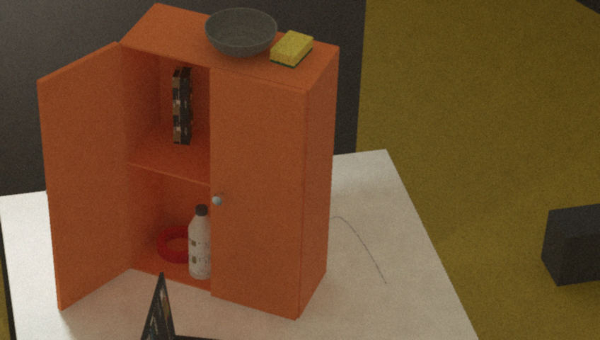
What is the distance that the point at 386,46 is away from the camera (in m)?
5.783

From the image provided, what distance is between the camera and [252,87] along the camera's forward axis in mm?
3005

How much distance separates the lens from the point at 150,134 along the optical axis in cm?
336.4

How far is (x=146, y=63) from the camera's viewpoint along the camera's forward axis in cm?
324.3

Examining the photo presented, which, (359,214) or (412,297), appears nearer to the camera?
(412,297)

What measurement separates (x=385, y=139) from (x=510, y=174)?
471 millimetres

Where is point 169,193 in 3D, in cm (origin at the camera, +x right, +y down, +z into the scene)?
(-31.6, 5.7, 353.8)

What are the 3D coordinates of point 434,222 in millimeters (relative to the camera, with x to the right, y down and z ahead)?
(454, 177, 4923)

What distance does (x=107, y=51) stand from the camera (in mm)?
3072

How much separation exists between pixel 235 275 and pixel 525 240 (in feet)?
5.814

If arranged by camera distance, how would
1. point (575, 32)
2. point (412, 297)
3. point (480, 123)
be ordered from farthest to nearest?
point (575, 32) → point (480, 123) → point (412, 297)

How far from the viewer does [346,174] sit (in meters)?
3.793

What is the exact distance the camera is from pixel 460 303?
11.212ft

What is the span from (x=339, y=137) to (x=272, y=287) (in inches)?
38.42

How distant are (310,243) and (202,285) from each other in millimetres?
309

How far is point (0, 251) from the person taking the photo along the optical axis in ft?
13.626

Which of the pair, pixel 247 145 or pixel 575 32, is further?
pixel 575 32

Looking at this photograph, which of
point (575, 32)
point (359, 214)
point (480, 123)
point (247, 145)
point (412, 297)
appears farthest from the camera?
point (575, 32)

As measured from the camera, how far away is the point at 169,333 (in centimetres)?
322.9

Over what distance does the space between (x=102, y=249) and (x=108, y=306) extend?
0.432 ft

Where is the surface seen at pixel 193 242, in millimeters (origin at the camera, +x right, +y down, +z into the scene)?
(-246, 168, 3383)

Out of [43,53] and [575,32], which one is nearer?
[43,53]

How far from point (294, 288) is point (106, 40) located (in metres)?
0.942
